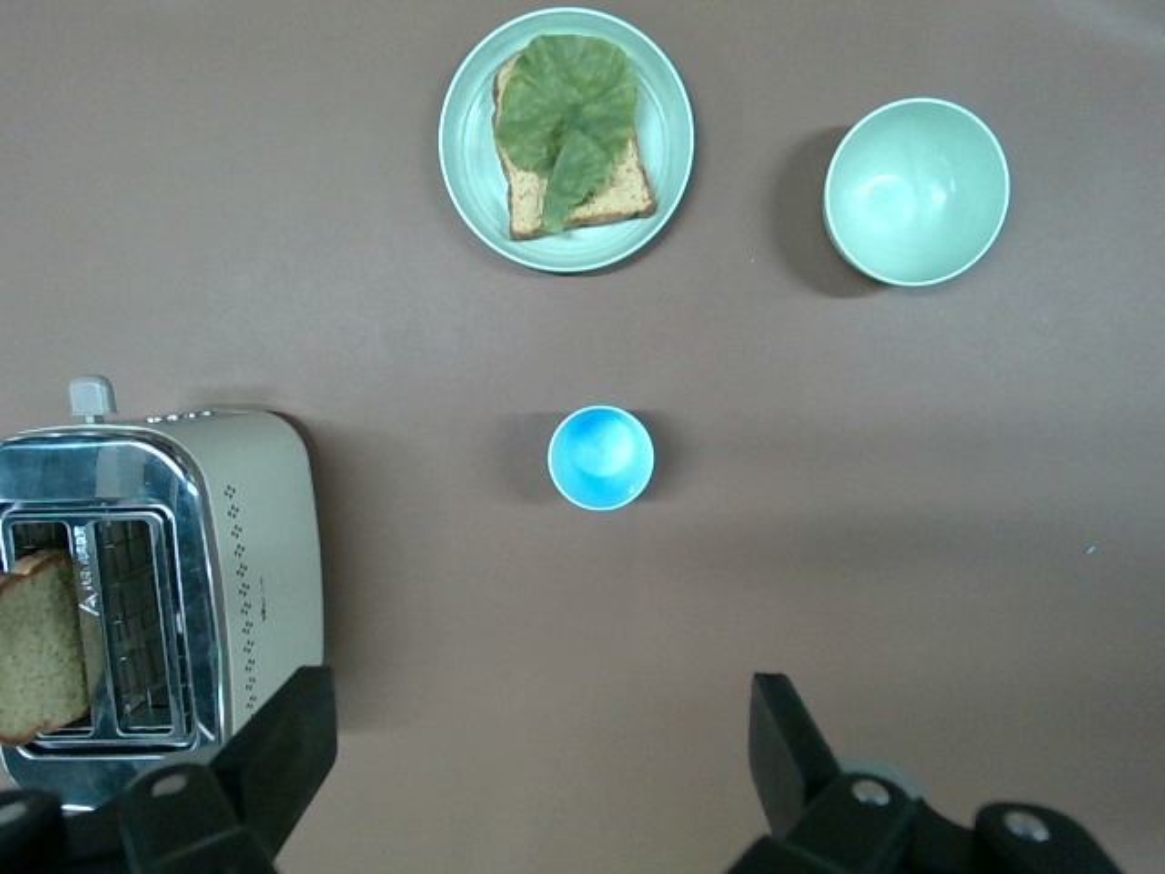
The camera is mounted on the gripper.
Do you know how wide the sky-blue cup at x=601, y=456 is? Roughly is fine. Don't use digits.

Three inches.

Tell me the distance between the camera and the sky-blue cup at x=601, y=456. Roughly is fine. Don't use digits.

Twenty-three inches.

